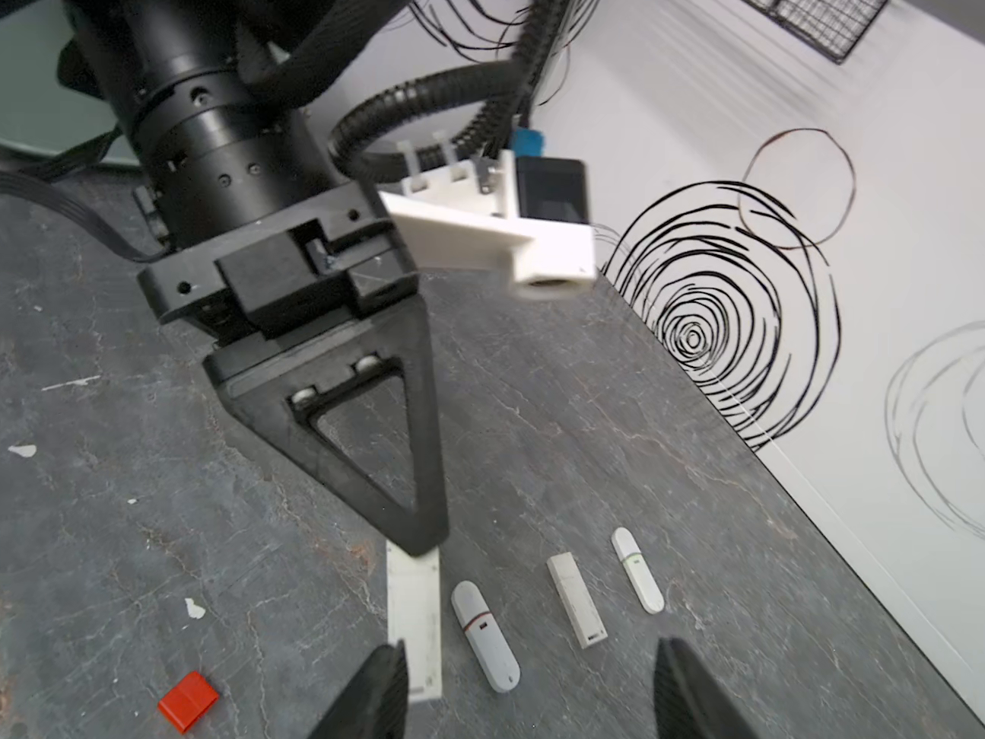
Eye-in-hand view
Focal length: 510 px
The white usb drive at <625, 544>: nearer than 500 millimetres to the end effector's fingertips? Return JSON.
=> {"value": true}
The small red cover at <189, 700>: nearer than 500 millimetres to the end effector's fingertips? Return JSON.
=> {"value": true}
